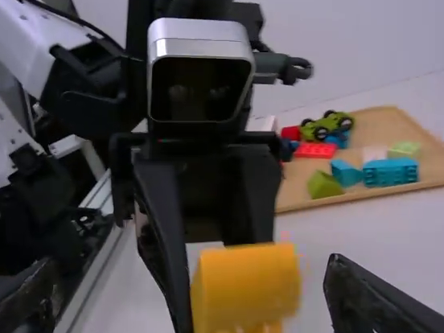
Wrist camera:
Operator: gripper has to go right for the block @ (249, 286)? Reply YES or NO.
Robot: YES
